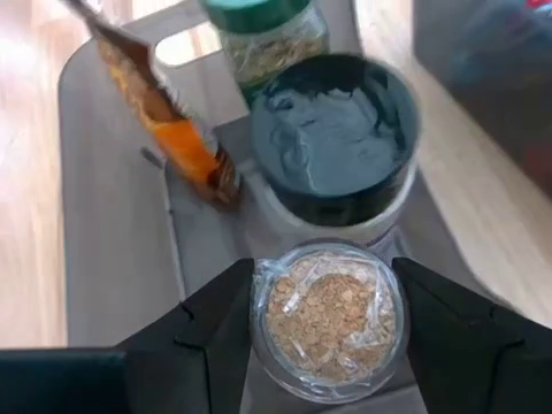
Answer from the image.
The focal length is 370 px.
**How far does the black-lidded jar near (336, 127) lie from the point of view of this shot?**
I'd estimate 0.098 m.

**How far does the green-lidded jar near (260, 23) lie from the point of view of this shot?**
I'd estimate 0.130 m.

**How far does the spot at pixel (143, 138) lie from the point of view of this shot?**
I'd estimate 0.254 m.

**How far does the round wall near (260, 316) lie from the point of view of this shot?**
I'd estimate 0.087 m.

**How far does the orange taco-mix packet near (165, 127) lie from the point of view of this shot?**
I'd estimate 0.144 m.

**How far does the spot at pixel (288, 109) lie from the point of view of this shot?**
I'd estimate 0.103 m.

